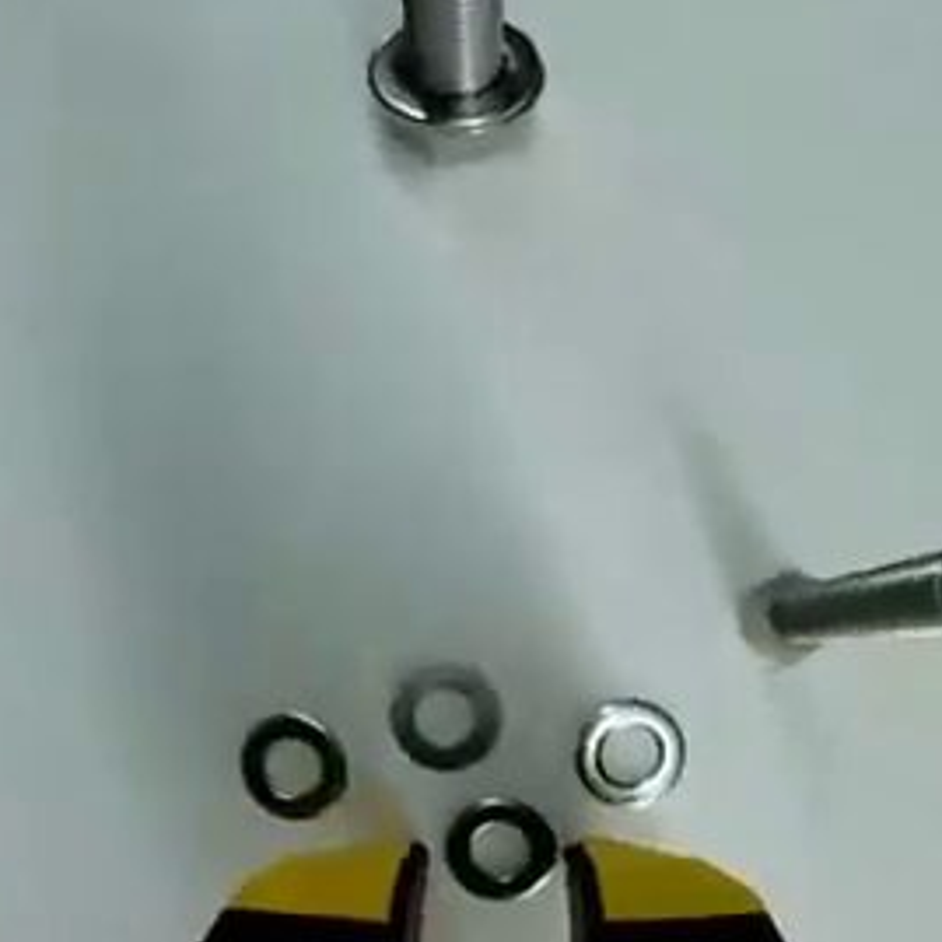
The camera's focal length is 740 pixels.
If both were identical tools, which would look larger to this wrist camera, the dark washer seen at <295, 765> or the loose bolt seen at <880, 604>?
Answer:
the loose bolt
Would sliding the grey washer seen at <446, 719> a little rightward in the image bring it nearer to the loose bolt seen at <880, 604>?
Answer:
yes
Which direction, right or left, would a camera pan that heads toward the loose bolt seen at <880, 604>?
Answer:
right
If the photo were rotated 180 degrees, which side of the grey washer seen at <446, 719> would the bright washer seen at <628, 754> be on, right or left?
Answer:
left
